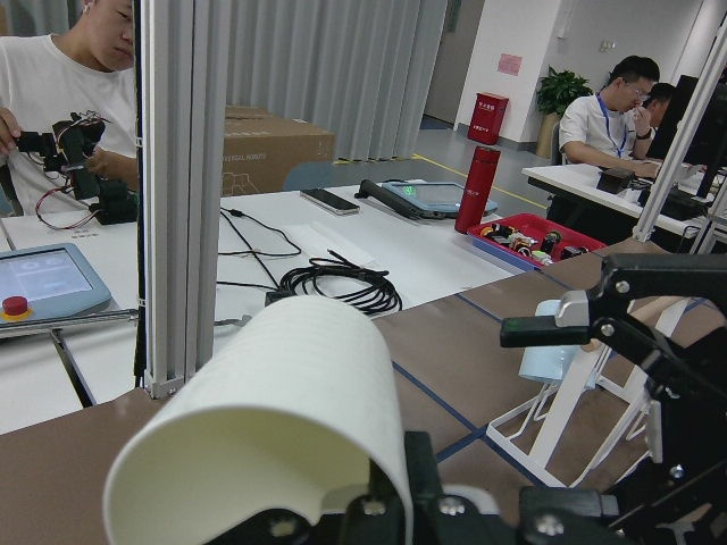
[request] What's the depth of point (x=466, y=235) in this frame? [cm]
[reply] 134.5 cm
[request] What distance is point (x=341, y=399) from the camera at? [cm]
[reply] 12.9 cm
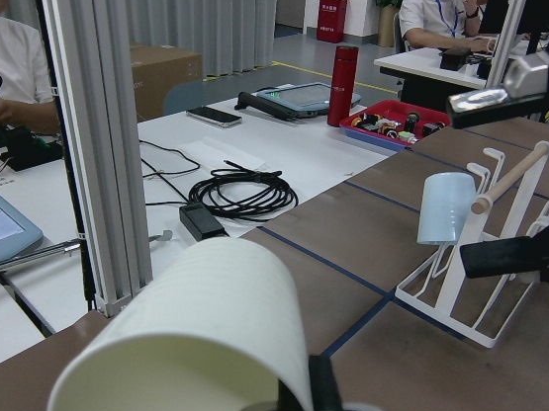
[request] What's the depth of point (x=369, y=348) in this frame? [cm]
[reply] 52.5 cm
[request] What distance is point (x=48, y=151) from the camera at? [cm]
[reply] 107.4 cm
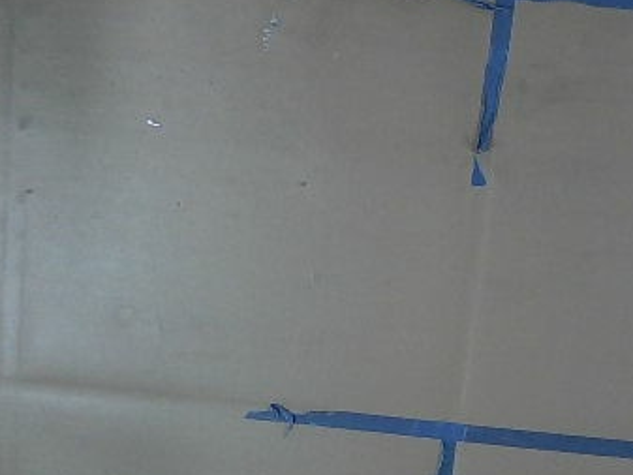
[request] What's the depth of point (x=590, y=76) in this frame? [cm]
[reply] 44.2 cm
[request] What distance is point (x=23, y=395) from the camera at? [cm]
[reply] 50.0 cm
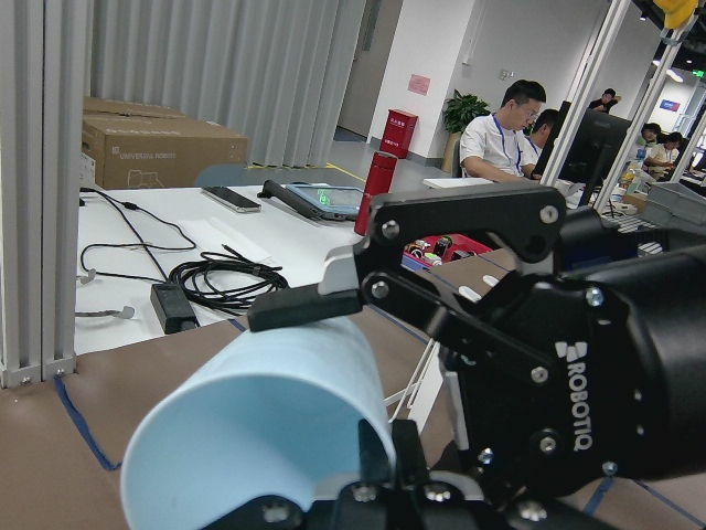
[request] What's the depth of point (x=160, y=176) in this frame? [cm]
[reply] 290.7 cm
[request] What distance is point (x=624, y=345) from the camera at? [cm]
[reply] 15.6 cm
